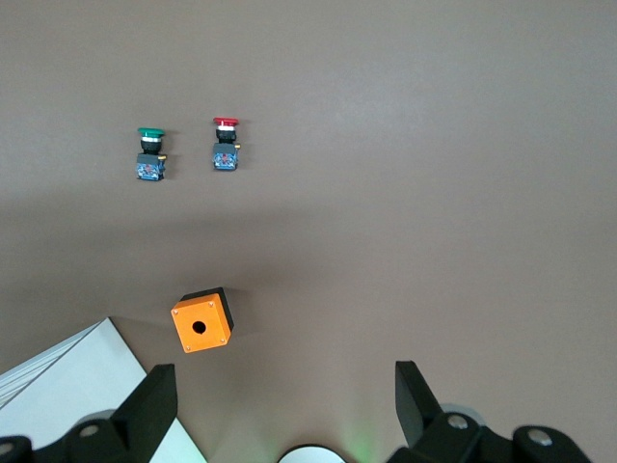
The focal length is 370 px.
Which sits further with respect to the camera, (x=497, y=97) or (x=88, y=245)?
(x=88, y=245)

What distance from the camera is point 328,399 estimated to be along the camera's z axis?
2.280 ft

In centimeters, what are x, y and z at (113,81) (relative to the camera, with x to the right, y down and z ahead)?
(-30.4, -23.4, 57.0)

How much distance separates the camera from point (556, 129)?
0.590 m

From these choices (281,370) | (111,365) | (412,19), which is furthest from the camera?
(281,370)

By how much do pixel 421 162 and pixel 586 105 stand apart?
271 mm

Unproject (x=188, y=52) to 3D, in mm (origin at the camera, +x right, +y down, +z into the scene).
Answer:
(-185, -274, 562)

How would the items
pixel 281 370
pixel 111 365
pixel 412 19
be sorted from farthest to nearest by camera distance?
1. pixel 281 370
2. pixel 111 365
3. pixel 412 19

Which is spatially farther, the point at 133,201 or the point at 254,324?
the point at 254,324

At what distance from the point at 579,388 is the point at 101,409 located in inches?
32.43

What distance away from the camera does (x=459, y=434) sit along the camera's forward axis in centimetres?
9.9

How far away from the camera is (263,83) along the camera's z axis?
57.2 centimetres

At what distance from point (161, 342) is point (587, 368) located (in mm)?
782

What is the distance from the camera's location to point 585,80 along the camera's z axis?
0.574 m

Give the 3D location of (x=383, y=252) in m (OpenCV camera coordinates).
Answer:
(0.123, 0.032, 0.633)

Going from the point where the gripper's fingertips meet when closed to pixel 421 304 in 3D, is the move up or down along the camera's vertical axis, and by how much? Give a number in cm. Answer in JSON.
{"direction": "down", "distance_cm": 6.5}

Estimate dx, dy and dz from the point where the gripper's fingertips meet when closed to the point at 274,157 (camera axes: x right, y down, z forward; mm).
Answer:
(-47, -180, 433)

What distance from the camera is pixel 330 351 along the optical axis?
2.207 ft

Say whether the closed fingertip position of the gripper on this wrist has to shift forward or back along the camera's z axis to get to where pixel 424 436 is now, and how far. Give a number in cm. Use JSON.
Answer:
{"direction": "back", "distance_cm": 6.2}

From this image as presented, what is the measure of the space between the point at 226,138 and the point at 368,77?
238mm

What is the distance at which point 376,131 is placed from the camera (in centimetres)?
59.0

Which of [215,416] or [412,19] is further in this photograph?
[215,416]

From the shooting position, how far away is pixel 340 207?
616 millimetres

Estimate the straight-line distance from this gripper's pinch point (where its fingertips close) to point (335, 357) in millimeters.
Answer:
541

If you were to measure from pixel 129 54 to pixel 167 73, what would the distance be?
0.062 metres

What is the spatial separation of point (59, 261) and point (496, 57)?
0.785 meters

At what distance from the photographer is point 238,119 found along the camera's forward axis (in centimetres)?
58.5
